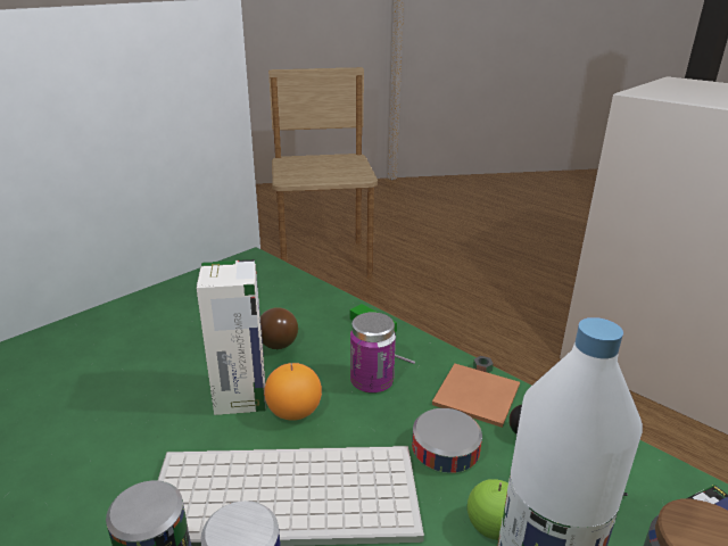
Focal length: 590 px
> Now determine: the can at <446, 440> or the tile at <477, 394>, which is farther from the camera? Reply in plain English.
The more distant is the tile.
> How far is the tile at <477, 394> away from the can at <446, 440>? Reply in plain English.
My estimate is 14.0 centimeters.
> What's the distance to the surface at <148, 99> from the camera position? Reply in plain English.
99.3 centimeters from the camera.
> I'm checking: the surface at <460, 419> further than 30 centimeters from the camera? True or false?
true
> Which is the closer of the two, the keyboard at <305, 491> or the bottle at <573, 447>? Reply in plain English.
That's the bottle.
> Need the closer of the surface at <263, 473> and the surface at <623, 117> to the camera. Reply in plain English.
The surface at <263, 473> is closest.
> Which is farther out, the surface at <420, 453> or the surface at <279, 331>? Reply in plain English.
It would be the surface at <279, 331>.
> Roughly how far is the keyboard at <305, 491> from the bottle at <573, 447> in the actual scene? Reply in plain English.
approx 34.0 centimeters
